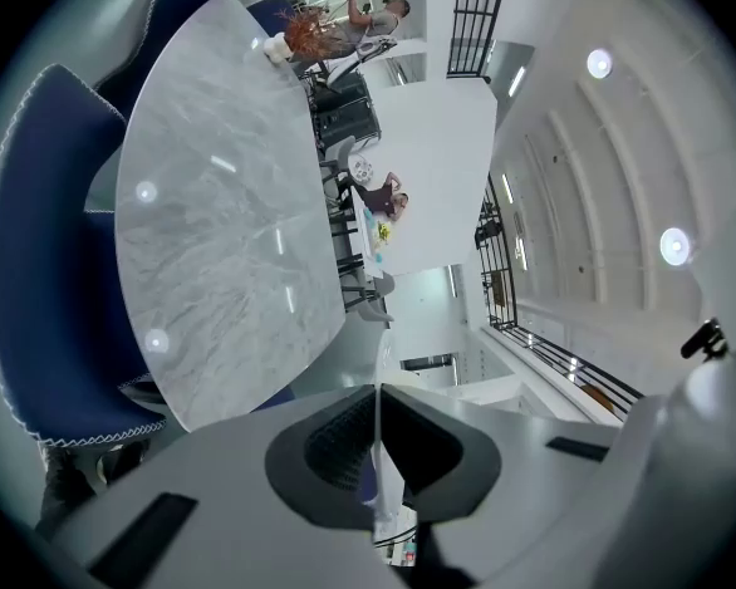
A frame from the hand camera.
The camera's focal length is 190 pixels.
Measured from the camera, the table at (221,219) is 10 in away.
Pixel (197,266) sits 8 in from the camera.
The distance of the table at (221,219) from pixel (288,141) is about 16 in.
